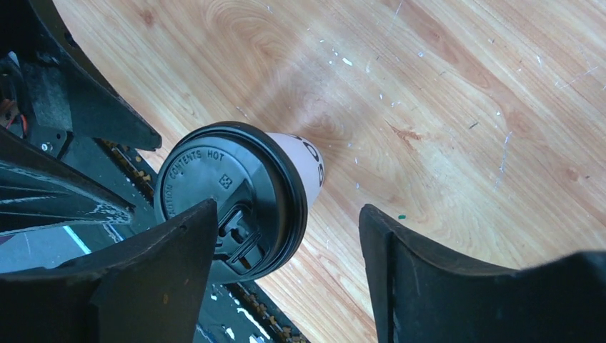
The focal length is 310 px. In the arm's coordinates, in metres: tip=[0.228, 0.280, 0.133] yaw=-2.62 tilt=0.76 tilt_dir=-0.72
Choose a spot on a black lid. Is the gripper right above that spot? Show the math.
Black lid: pixel (228, 164)
Spot straight below the gripper: (290, 205)
Error right in the image ≈ -0.031 m
Error up in the image ≈ 0.020 m
Image right, in the arm's axes = (cos(yaw), sin(yaw)) = (cos(-2.62), sin(-2.62)) = (-0.867, -0.498)
Image up, in the arm's axes = (-sin(yaw), cos(yaw)) = (0.498, -0.867)
Move = error right × image right + error up × image up = -0.031 × (-0.867, -0.498) + 0.020 × (0.498, -0.867) = (0.037, -0.002) m
Goal = tip + move = (0.228, 0.280) + (0.037, -0.002) = (0.265, 0.278) m
Length of the move = √(0.037² + (-0.002)²) = 0.037 m
Lined up (within 0.02 m)? 0.037 ≥ 0.02, so no
